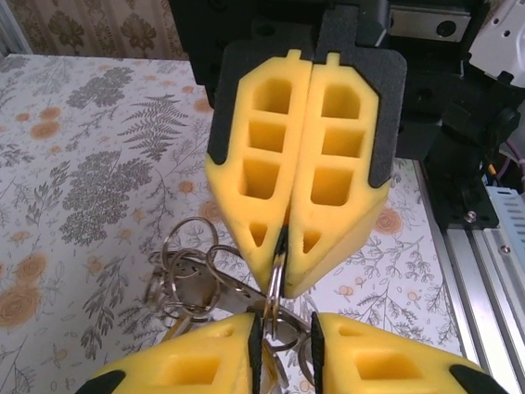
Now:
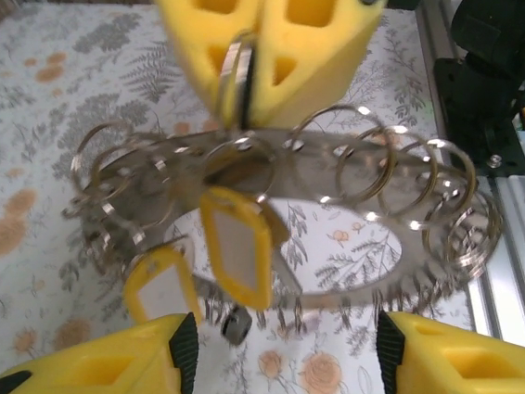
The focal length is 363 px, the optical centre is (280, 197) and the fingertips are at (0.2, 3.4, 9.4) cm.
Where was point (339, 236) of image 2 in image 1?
[345, 291]
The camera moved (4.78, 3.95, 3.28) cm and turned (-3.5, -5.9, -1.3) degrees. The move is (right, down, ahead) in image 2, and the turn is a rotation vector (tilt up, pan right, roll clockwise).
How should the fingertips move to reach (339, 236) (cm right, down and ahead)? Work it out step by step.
In image 1: (345, 291)
Lens distortion: small
With the camera's turn undone = (345, 291) rotated by (3.5, 5.9, 1.3) degrees = (381, 271)
Parallax in x = 381 - 339 = 42 px
Pixels from centre = 381 - 280 = 101 px
Depth = (focal length * move right - pixels from centre * move ahead) / parallax = (363 * 4.78 - 101 * 3.28) / 42 = (1735.14 - 331.28) / 42 = 1403.86 / 42 = 33.4 cm
Right of the camera = (x - centre x) * depth / focal length = (339 - 280) * 33.4 / 363 = 5.4 cm
Down from the camera = (y - centre y) * depth / focal length = (236 - 197) * 33.4 / 363 = 3.6 cm
From the fingertips = (right, down, depth) - fingertips = (5.4, 3.6, 33.4) - (0.2, 3.4, 9.4) = (5.2, 0.2, 24.0) cm
Would the fingertips close on that exact spot? no
